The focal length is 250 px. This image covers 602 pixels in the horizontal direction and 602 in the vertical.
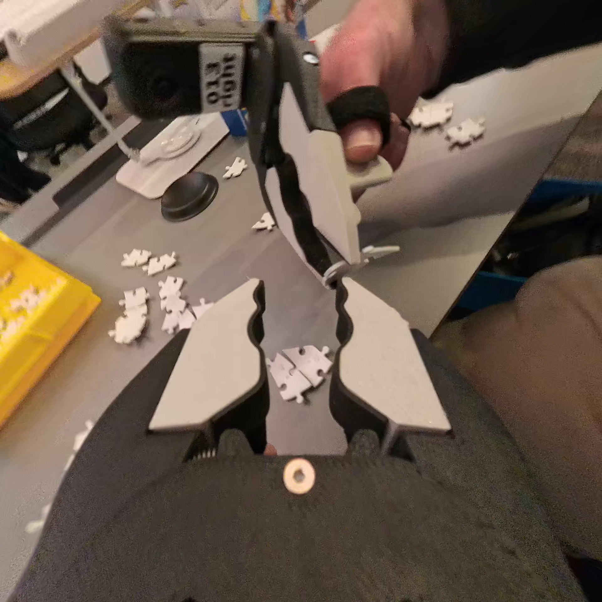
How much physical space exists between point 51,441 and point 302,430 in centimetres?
24.9

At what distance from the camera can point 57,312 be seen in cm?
26.2

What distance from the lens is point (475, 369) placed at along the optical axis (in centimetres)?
19.4

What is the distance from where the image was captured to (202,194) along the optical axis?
1.091ft

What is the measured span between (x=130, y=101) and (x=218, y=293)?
6.25 inches

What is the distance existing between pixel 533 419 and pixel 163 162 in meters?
0.554

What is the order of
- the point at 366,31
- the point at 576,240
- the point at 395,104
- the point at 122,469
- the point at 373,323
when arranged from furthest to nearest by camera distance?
the point at 576,240
the point at 395,104
the point at 366,31
the point at 373,323
the point at 122,469

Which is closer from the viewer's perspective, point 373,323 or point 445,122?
point 373,323

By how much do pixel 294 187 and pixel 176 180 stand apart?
0.922 feet

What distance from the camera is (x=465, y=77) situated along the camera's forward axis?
0.185 metres

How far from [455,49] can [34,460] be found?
1.577ft

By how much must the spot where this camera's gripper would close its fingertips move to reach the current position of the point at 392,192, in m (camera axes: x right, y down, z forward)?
(0.093, -0.100, 0.114)

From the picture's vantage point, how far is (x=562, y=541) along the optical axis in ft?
0.355

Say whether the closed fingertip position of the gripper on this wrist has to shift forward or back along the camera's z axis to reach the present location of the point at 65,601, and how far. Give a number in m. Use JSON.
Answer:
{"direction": "back", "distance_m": 0.107}

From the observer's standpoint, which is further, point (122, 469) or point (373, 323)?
point (373, 323)

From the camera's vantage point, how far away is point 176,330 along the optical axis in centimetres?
25.8

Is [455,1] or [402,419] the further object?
[455,1]

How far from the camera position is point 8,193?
5.157ft

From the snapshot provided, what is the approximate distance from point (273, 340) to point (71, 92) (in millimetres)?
1942

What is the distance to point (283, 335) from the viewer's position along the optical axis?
220 mm

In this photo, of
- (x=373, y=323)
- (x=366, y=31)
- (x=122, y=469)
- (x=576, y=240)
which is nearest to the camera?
(x=122, y=469)

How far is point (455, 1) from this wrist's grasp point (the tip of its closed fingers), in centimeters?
19.9

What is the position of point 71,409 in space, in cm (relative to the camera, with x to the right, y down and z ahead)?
(-22.8, 10.8, 25.1)

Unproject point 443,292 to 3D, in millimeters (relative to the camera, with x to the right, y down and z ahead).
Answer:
(111, -7, 197)

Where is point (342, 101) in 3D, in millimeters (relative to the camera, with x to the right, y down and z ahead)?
(22, -104, 131)

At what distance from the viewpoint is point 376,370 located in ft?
0.248

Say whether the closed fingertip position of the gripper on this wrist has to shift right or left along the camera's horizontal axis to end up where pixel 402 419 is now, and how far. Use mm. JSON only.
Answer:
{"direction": "right", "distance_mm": 25}
